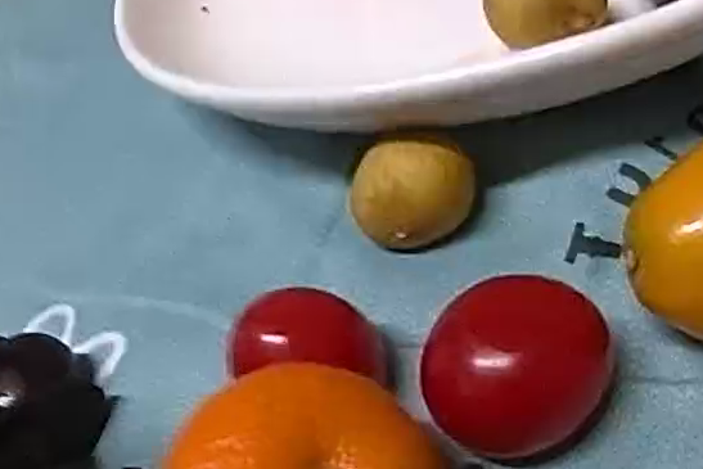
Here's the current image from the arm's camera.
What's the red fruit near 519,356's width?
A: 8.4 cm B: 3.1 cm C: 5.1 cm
B
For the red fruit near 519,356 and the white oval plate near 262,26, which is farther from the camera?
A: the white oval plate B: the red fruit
A
